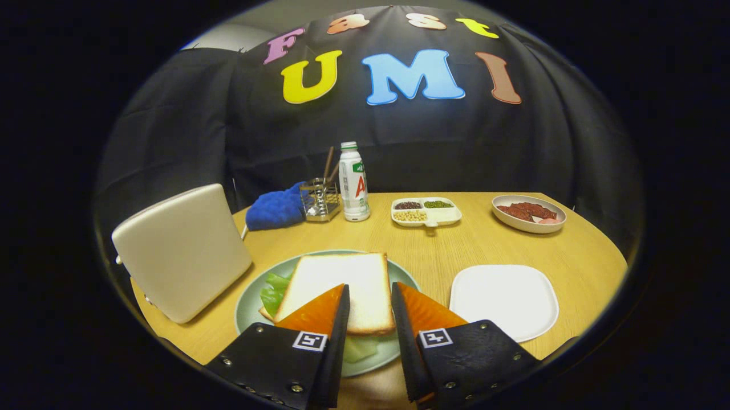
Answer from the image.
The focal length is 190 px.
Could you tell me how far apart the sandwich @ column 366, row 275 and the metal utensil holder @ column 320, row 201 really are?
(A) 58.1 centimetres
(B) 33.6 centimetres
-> B
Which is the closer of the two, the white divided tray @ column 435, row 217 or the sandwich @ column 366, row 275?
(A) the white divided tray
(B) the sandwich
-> B
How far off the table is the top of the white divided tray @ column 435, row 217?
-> 1.7 centimetres
